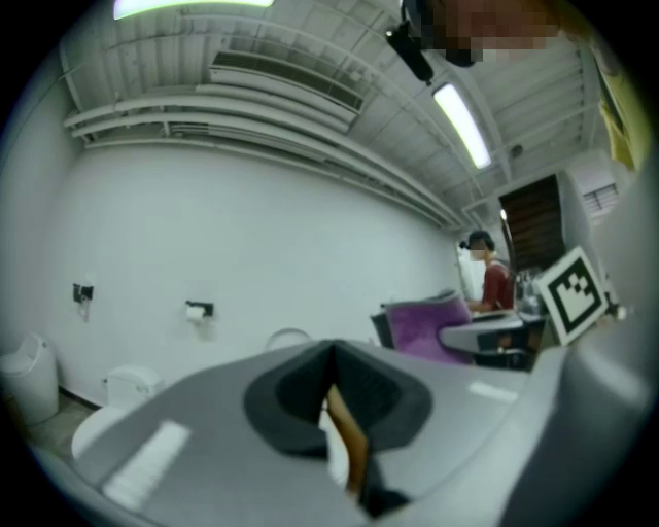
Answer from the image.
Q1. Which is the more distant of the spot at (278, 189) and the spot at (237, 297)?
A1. the spot at (278, 189)

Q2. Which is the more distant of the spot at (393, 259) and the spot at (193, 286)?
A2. the spot at (393, 259)

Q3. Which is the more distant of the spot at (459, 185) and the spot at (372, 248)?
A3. the spot at (459, 185)

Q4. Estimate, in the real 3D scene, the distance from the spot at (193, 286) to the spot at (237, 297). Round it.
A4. around 0.3 meters

